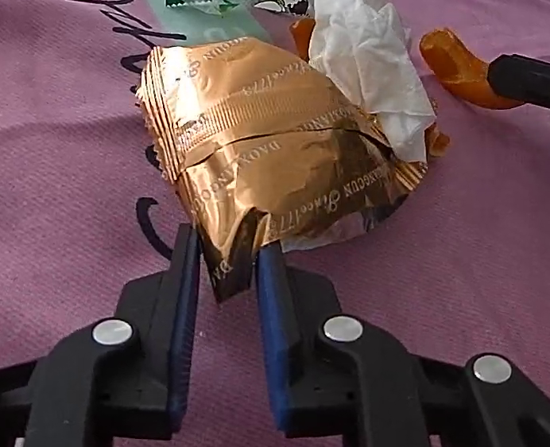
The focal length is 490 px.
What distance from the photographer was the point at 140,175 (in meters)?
0.14

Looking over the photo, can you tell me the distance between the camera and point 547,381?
14.8cm

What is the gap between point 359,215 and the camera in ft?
0.44

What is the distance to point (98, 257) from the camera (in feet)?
0.40

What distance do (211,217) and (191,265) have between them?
18mm

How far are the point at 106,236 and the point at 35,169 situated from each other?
31mm

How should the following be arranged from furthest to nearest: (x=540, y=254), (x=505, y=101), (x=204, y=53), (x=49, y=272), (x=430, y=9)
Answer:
1. (x=430, y=9)
2. (x=505, y=101)
3. (x=540, y=254)
4. (x=204, y=53)
5. (x=49, y=272)

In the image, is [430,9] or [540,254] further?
[430,9]

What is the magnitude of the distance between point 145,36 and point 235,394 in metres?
0.13

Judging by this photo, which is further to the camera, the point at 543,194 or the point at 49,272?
the point at 543,194

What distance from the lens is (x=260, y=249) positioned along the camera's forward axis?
112 millimetres

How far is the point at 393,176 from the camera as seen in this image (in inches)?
5.58

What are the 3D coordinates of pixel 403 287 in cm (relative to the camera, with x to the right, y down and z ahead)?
(4.0, 2.1, 15.0)

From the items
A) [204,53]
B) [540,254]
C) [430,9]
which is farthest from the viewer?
[430,9]

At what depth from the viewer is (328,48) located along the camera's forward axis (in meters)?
0.16

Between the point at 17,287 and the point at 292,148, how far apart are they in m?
0.08

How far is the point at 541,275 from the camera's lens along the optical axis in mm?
173

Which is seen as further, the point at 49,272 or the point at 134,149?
the point at 134,149

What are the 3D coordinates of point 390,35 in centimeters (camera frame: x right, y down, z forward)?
(4.2, -6.4, 15.9)

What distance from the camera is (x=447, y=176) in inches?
7.26

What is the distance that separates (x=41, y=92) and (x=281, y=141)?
0.08m

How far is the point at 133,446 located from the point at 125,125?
0.10 metres

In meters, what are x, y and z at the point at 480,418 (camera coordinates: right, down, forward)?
(0.031, 0.031, 0.066)
